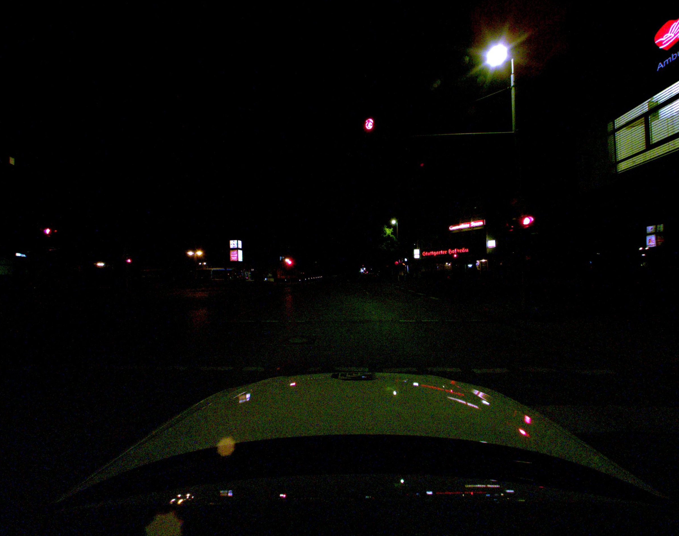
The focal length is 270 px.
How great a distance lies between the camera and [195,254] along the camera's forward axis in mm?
29753

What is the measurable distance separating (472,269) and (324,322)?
110 ft

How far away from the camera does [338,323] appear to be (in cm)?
784

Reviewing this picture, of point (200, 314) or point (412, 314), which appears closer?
point (412, 314)

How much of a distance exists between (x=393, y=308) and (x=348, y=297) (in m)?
5.40

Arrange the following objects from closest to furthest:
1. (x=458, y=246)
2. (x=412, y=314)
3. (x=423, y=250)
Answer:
(x=412, y=314) → (x=458, y=246) → (x=423, y=250)

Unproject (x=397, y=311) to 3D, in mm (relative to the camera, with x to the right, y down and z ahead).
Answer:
(2188, 1598, 10196)

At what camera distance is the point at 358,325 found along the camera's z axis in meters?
7.50

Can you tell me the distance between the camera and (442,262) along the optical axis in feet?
140

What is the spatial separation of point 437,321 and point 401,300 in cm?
568

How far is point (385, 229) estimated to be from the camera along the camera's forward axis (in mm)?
37784

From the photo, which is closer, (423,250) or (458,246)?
(458,246)

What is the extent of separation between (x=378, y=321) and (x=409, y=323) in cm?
92

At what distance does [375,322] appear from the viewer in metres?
7.98

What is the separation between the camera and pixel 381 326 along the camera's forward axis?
289 inches

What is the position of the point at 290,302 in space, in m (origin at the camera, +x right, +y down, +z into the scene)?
(-2.41, 1.69, 13.61)

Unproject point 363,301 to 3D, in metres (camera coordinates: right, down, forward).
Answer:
(1.20, 1.65, 13.60)

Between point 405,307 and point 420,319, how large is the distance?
2742 mm

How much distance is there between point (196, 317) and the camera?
991cm

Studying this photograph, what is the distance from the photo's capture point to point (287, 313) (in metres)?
10.1

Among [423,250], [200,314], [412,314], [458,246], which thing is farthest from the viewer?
[423,250]

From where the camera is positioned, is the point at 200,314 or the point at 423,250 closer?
the point at 200,314

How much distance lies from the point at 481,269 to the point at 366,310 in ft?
104
